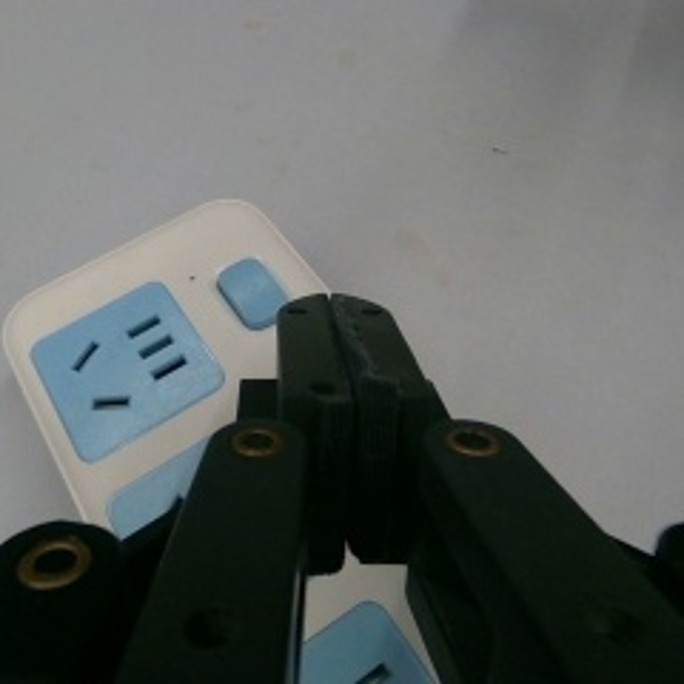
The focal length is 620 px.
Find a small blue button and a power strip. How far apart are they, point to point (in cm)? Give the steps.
Small blue button: pixel (252, 292), depth ≈ 14.0 cm
Power strip: pixel (135, 340), depth ≈ 13.8 cm
Offset across the image ≈ 2.8 cm
Depth offset = 14.0 - 13.8 = 0.2 cm
Straight-line distance = √(offset across the image² + depth offset²) = √(2.8² + 0.2²) = 2.8 cm
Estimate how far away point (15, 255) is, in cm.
19.1
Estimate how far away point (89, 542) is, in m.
0.06
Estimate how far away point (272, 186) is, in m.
0.19
